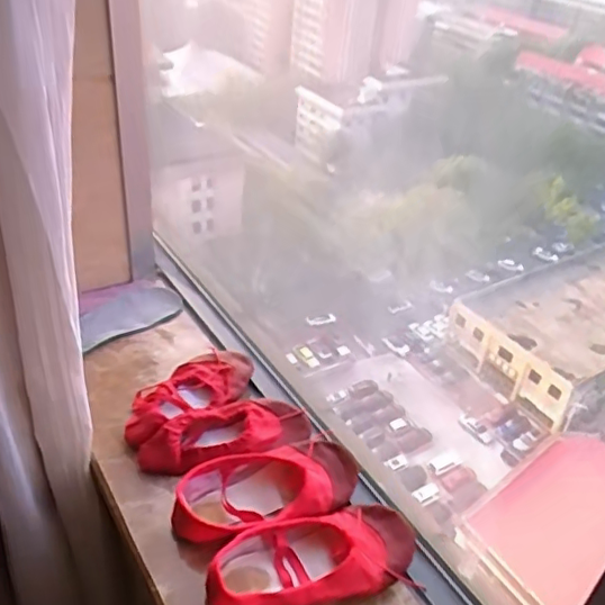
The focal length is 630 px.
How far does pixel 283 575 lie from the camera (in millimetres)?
525

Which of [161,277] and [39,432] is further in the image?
[161,277]

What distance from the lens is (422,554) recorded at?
21.35 inches

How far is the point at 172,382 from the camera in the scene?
0.69 m

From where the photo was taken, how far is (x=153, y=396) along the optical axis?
67.4cm

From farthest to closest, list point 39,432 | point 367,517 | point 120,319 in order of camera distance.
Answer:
point 120,319, point 39,432, point 367,517

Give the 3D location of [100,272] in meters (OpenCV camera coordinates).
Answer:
(-0.303, -0.045, 0.944)

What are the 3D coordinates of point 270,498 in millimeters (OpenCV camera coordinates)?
(-31, 189, 606)

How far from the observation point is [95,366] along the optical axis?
2.455 ft

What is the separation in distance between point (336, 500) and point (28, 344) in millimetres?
312

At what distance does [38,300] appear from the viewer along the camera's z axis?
512 millimetres

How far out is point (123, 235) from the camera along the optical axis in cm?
92.0

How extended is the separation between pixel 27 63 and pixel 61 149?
0.530 ft

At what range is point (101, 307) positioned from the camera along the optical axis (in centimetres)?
81.3

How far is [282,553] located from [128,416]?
0.23 metres

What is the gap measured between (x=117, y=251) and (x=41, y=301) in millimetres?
429

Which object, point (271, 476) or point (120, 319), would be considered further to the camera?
point (120, 319)

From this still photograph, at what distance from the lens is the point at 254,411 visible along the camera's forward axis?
0.65 meters

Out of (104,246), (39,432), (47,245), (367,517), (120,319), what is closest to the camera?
(47,245)

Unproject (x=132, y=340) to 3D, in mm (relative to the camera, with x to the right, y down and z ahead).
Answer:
(-212, 47, 783)

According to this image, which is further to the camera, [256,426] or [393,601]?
[256,426]

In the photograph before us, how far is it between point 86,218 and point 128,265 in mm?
104

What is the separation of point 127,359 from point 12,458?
214 millimetres
